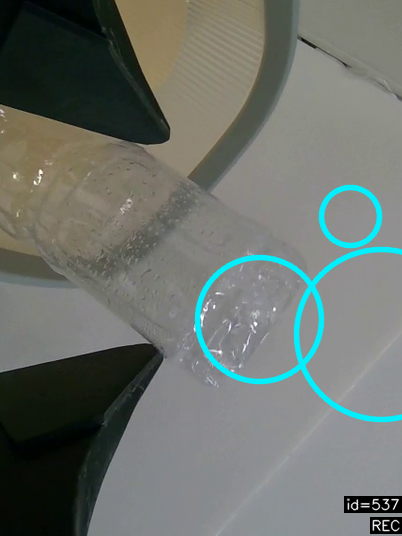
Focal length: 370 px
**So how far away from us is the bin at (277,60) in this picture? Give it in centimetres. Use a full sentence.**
The camera depth at the bin at (277,60) is 28.8 cm.

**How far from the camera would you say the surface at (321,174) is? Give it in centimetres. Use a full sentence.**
Along the camera's viewing axis, the surface at (321,174) is 51.4 cm out.

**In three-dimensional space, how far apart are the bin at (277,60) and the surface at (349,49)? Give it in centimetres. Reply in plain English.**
Straight-line distance, the bin at (277,60) to the surface at (349,49): 29.5 cm.

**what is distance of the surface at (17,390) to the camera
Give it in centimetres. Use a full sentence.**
The surface at (17,390) is at a depth of 9.9 cm.

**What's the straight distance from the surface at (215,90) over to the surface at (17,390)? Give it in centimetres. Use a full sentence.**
The estimated distance from the surface at (17,390) to the surface at (215,90) is 32.8 cm.

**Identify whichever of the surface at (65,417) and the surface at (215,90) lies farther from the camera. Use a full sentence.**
Between the surface at (65,417) and the surface at (215,90), the more distant from the lens is the surface at (215,90).

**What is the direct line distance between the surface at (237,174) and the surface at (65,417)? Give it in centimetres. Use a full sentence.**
A string stretched from the surface at (237,174) to the surface at (65,417) would measure 49.5 cm.

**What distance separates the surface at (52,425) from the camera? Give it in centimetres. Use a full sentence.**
The estimated depth of the surface at (52,425) from the camera is 7.9 cm.

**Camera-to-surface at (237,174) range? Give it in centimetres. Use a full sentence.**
Judging by eye, the surface at (237,174) is 54.0 cm from the camera.

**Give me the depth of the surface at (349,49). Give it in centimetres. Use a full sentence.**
The surface at (349,49) lies at roughly 50.2 cm from the camera.

